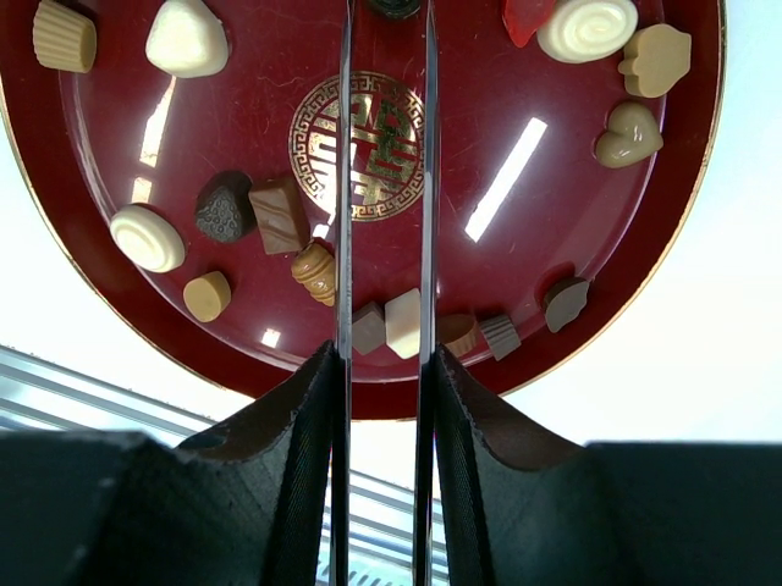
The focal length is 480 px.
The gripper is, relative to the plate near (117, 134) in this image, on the right.
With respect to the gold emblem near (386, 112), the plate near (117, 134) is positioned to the left in the frame.
